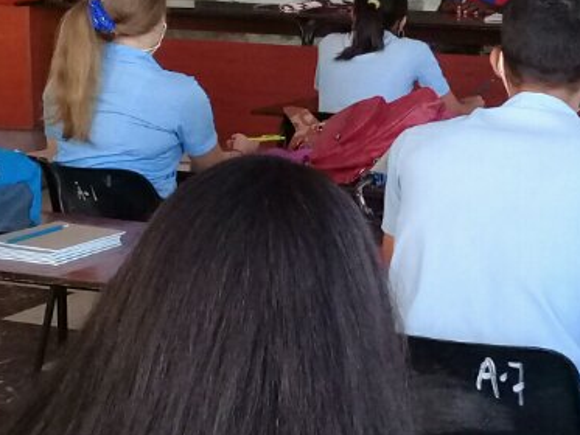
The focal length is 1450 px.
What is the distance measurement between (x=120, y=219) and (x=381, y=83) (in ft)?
4.97

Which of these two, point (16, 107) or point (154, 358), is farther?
point (16, 107)

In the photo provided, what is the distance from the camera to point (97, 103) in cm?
360

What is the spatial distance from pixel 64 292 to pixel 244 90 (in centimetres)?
362

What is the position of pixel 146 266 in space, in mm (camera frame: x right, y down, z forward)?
(-97, 33, 979)

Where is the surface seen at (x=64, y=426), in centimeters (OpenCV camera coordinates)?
(-15, 14, 98)

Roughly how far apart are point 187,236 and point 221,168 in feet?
0.24

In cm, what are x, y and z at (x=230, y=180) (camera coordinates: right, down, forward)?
(-4, -3, 101)

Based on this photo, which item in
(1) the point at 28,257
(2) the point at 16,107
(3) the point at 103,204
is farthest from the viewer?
(2) the point at 16,107

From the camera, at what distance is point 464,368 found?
2000 millimetres

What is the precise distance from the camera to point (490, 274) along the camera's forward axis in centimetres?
208

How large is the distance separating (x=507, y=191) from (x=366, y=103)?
1.46 metres

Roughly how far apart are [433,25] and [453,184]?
15.1 feet

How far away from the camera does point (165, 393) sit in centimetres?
94

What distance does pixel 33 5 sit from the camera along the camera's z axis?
766cm

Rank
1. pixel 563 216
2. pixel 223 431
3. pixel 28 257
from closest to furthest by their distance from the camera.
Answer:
pixel 223 431 → pixel 563 216 → pixel 28 257

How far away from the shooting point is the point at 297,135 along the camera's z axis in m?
3.95

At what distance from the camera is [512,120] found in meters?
2.13

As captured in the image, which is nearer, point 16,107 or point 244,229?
point 244,229

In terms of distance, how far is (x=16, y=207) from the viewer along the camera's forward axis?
2.92 metres

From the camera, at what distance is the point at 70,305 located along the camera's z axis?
5.07 meters

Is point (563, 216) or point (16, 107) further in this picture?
point (16, 107)

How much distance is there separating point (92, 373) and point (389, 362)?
21 cm
